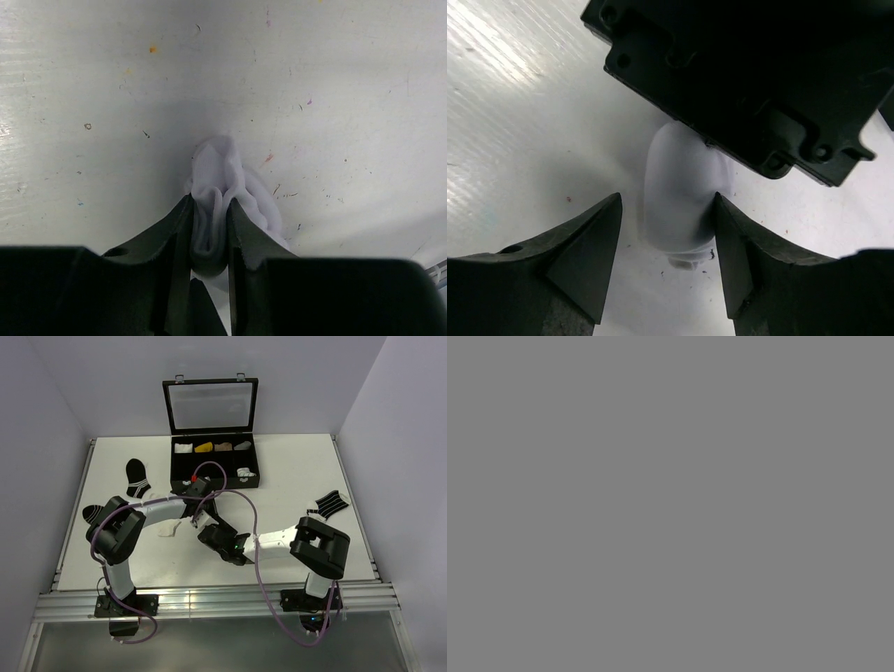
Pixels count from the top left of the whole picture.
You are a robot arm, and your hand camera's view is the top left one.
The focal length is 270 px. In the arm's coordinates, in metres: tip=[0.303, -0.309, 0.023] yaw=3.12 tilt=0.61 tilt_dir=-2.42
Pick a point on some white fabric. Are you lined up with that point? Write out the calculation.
White fabric: at (220, 164)
Spot straight below the gripper: (211, 202)
Gap right in the picture ~ 0.010 m
Gap up in the picture ~ 0.017 m
Picture right, in the arm's axes = (cos(yaw), sin(yaw)) = (cos(3.12), sin(3.12)) = (-1.000, 0.022)
Picture up, in the arm's axes = (-sin(yaw), cos(yaw)) = (-0.022, -1.000)
Move = gap right * picture right + gap up * picture up = 0.010 * (-1.000, 0.022) + 0.017 * (-0.022, -1.000) = (-0.010, -0.017) m
Goal = tip + move = (0.303, -0.309) + (-0.010, -0.017) = (0.293, -0.326) m
Length of the move = sqrt((-0.010)**2 + (-0.017)**2) = 0.01972 m
Lined up (within 0.02 m)? 0.01972 < 0.02, so yes
